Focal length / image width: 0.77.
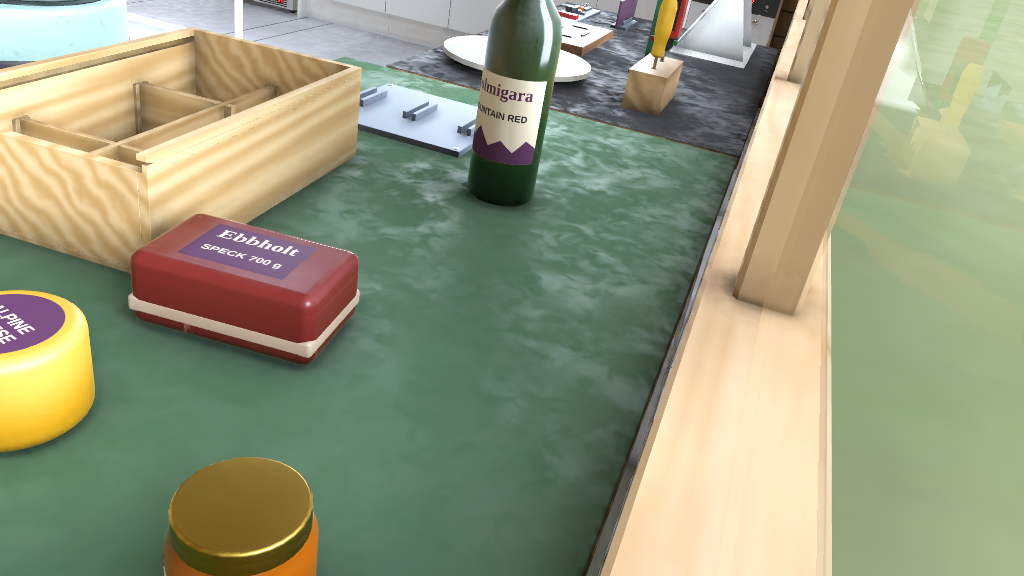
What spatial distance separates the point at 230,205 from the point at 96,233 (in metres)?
0.115

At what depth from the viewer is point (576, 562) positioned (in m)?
0.445

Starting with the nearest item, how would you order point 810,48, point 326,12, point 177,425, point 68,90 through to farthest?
point 177,425, point 68,90, point 810,48, point 326,12

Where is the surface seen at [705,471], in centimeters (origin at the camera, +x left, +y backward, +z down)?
(-10.1, -41.8, 9.6)

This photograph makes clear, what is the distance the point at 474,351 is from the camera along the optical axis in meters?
0.614

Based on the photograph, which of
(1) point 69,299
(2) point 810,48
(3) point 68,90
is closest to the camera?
(1) point 69,299

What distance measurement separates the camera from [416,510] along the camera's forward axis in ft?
1.509

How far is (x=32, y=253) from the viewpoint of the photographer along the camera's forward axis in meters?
0.636

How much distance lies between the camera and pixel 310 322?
54.2 cm

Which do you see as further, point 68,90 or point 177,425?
point 68,90

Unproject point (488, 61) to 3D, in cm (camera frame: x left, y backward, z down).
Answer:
(2.4, -81.6, -23.2)

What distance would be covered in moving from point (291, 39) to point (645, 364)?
446.0cm

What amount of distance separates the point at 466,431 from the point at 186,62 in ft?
2.069

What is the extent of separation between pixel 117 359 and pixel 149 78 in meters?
0.449

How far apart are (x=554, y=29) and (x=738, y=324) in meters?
0.384

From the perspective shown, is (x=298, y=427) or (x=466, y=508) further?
(x=298, y=427)

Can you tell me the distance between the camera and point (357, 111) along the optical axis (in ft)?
2.977

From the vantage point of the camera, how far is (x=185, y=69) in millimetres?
921

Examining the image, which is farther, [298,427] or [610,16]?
[610,16]

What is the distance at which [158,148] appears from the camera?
59.7cm

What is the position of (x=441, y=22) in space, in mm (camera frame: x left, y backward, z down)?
(427, -4828, -1609)

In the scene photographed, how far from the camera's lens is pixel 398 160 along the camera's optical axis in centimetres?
94.5

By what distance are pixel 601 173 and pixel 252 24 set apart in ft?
14.266
